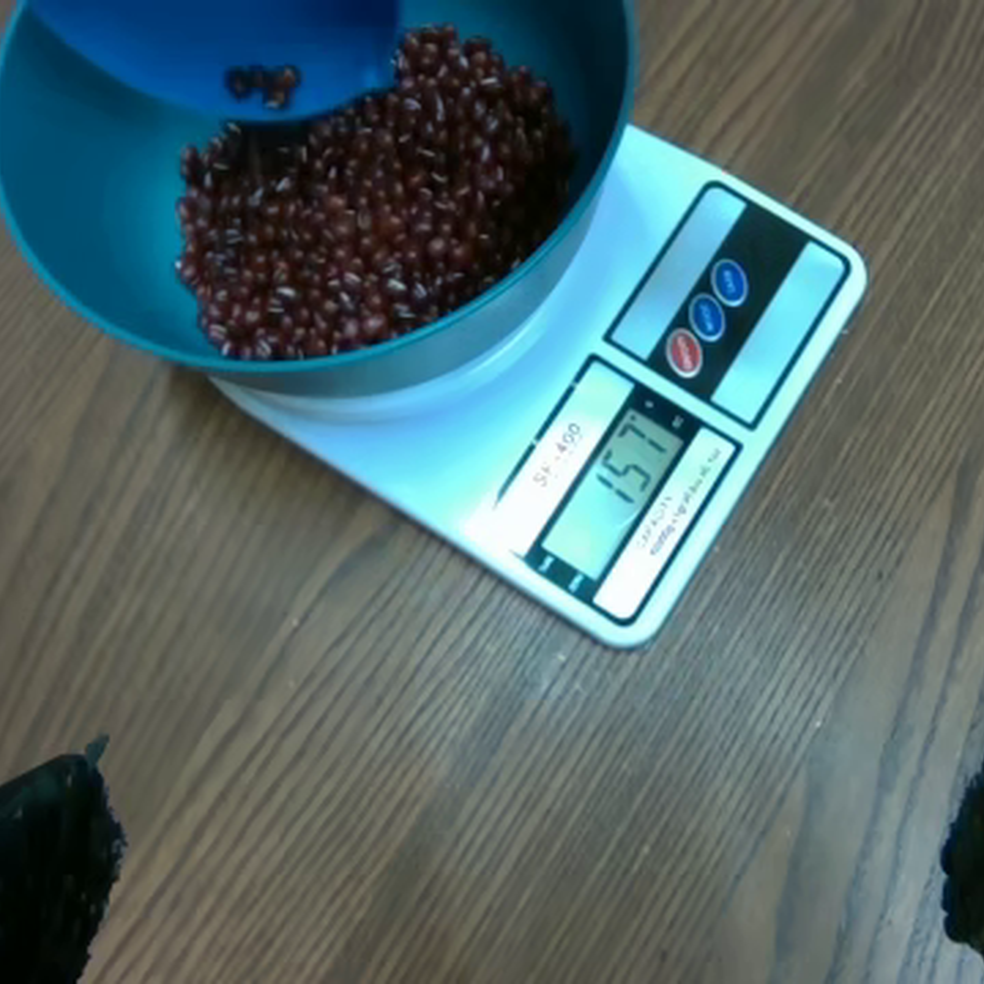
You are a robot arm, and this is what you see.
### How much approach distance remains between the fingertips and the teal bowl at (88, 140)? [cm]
20.2 cm

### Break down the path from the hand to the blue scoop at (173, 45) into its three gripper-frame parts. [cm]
Left: 11.4 cm, up: 7.7 cm and forward: 23.1 cm

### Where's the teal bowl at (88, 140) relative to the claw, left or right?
Left

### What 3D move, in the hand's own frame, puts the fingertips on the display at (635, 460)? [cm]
Right: 2.7 cm, down: 3.9 cm and forward: 18.2 cm

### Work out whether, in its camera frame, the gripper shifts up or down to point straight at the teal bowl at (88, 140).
Up

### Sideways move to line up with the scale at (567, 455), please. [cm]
Right: 0.6 cm

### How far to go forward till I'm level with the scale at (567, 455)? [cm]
18.3 cm

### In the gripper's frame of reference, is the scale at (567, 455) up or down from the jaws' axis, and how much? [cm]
Down: 3.8 cm

